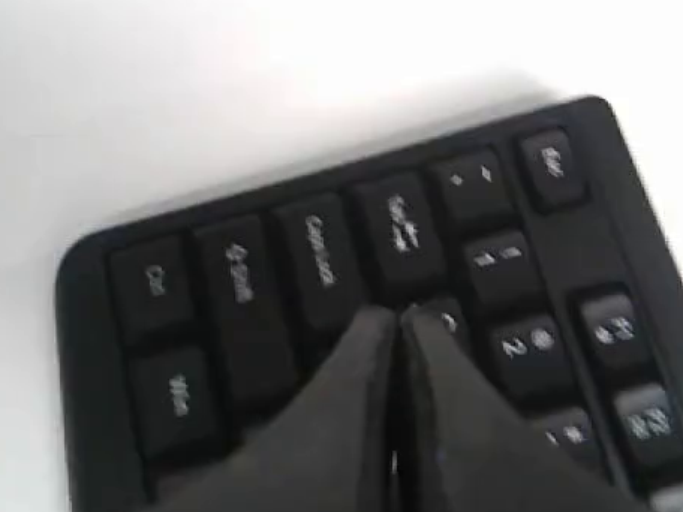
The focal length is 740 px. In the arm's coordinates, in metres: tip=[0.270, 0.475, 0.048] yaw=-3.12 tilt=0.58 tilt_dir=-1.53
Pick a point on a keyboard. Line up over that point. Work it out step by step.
Keyboard: pixel (514, 226)
Where the gripper would land: (391, 388)
Offset right in the image ≈ 0.028 m
Offset up in the image ≈ 0.036 m
Image right, in the arm's axes = (cos(yaw), sin(yaw)) = (cos(-3.12), sin(-3.12)) = (-1.000, -0.022)
Image up, in the arm's axes = (-sin(yaw), cos(yaw)) = (0.022, -1.000)
Move = offset right × image right + offset up × image up = 0.028 × (-1.000, -0.022) + 0.036 × (0.022, -1.000) = (-0.027, -0.037) m
Goal = tip + move = (0.270, 0.475) + (-0.027, -0.037) = (0.243, 0.438) m
Length of the move = √((-0.027)² + (-0.037)²) = 0.046 m
Lined up before the move (within 0.02 m)? 0.046 ≥ 0.02, so no
